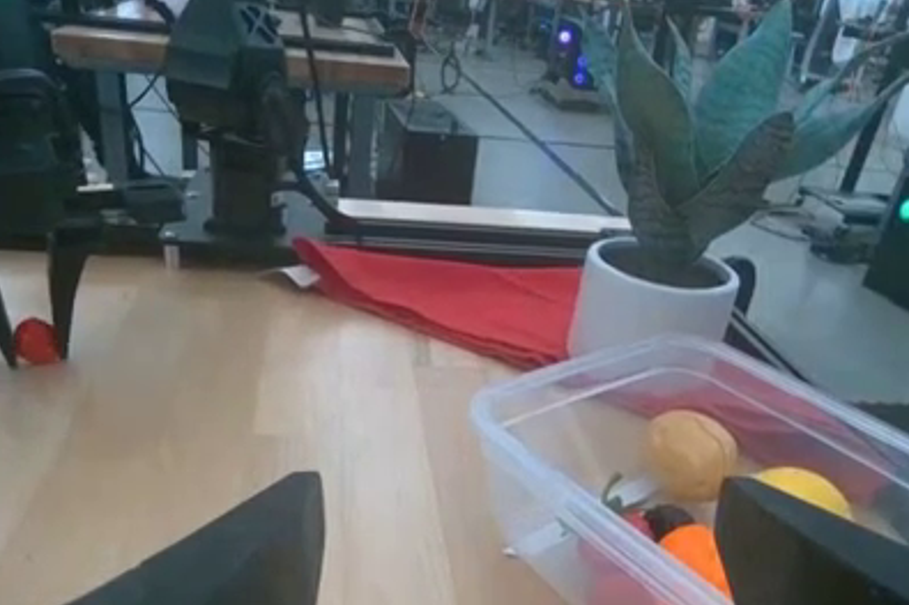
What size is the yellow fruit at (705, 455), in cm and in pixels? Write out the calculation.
True span ≈ 4.3 cm
Edge pixels: (647, 455), (737, 455)
Apparent span = 737 - 647 = 90 px
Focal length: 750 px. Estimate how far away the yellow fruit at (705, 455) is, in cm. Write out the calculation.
Distance from the camera = focal length · true span / apparent span = 750 · 4.3 / 90 = 35.8 cm
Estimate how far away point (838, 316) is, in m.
2.900
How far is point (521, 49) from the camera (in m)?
4.953
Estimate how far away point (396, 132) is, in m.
2.316
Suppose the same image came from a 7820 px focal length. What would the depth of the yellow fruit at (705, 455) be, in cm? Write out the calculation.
Distance from the camera = focal length · true span / apparent span = 7820 · 4.3 / 90 = 373.6 cm
